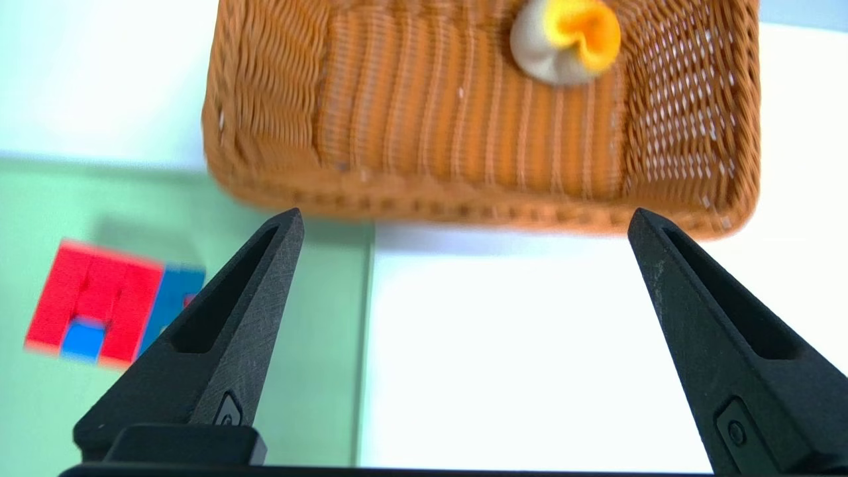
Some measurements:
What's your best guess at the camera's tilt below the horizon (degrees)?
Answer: Around 80 deg
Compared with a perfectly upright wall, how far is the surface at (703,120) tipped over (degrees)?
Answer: Around 13 deg
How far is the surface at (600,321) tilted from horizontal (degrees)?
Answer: Around 0 deg
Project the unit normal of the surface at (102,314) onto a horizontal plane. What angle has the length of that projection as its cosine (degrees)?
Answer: Around 89 deg
